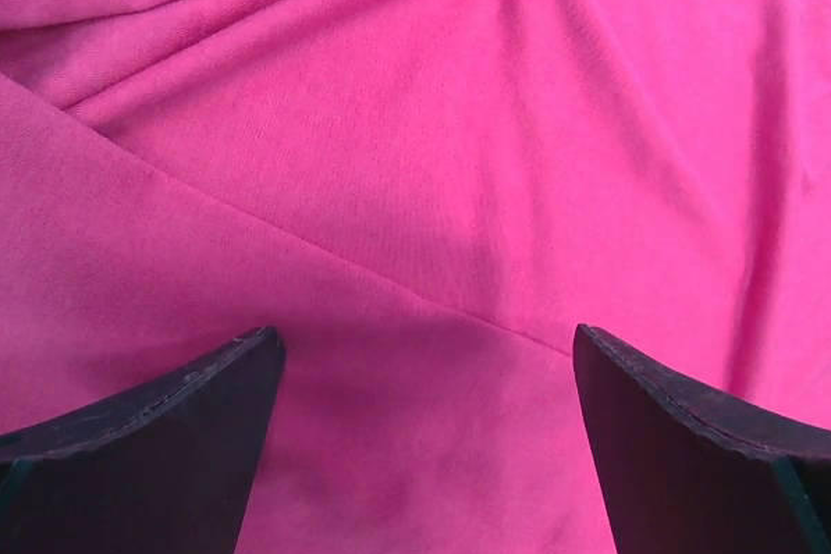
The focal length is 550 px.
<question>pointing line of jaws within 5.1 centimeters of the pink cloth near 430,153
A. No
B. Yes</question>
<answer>B</answer>
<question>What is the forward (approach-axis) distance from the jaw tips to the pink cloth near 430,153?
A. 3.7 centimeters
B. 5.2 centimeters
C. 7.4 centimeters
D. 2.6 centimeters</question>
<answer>B</answer>
